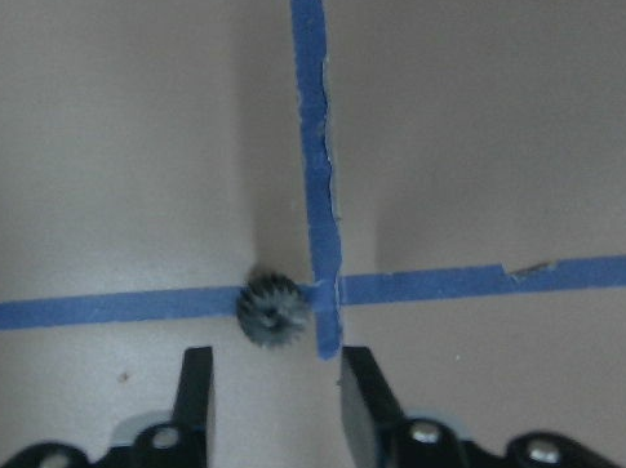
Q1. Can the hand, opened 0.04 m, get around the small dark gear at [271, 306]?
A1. yes

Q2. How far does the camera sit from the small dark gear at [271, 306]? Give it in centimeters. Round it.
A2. 19

